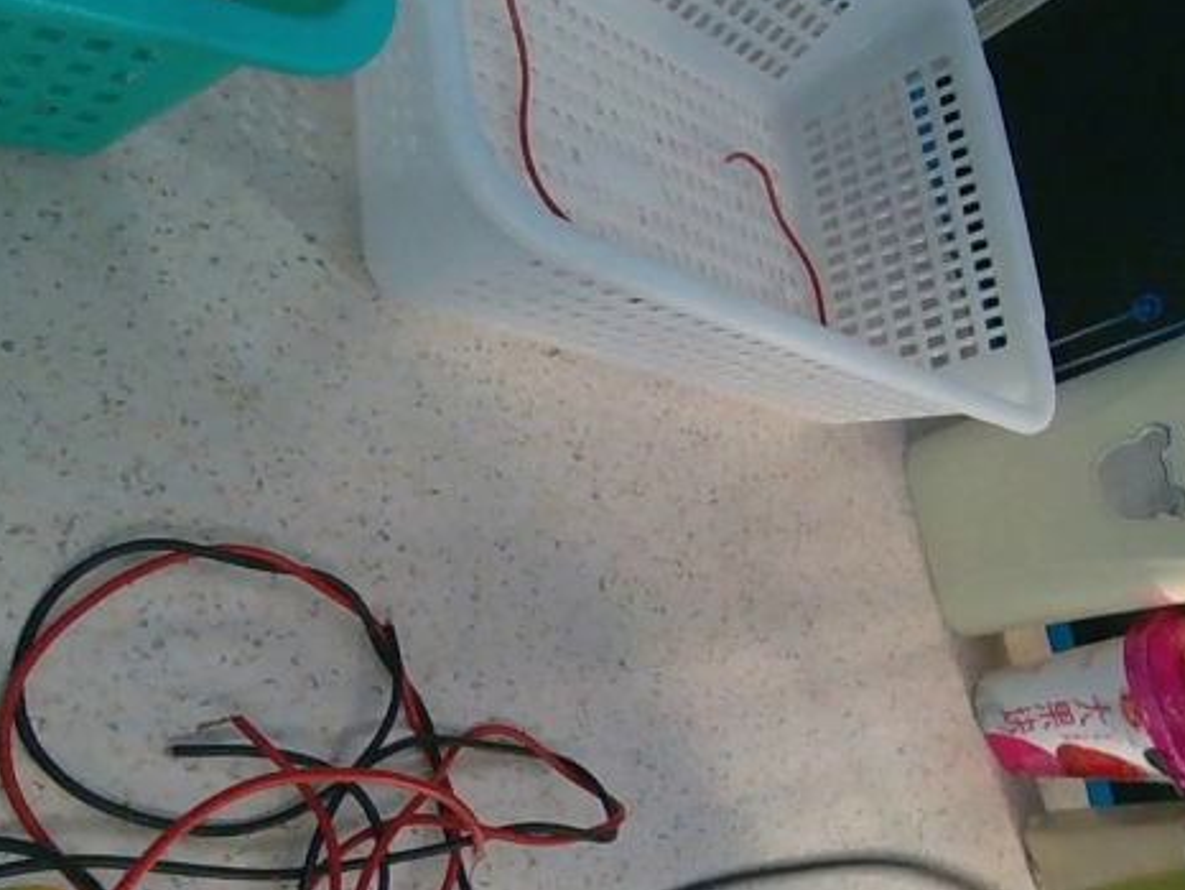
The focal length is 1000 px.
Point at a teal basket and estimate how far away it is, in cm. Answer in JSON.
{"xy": [24, 59], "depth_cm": 22.3}
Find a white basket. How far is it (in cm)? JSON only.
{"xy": [709, 355], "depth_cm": 38.1}
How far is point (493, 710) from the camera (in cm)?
34.3
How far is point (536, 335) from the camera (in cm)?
37.9
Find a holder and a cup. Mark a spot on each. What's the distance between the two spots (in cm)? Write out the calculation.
Holder: pixel (1168, 483), depth ≈ 46.6 cm
Cup: pixel (1104, 712), depth ≈ 49.8 cm
Offset in the image plane ≈ 11.3 cm
Depth offset = 49.8 − 46.6 = 3.2 cm
Distance = √(offset in the image plane² + depth offset²) = √(11.3² + 3.2²) = 11.7 cm
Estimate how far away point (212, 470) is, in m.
0.297
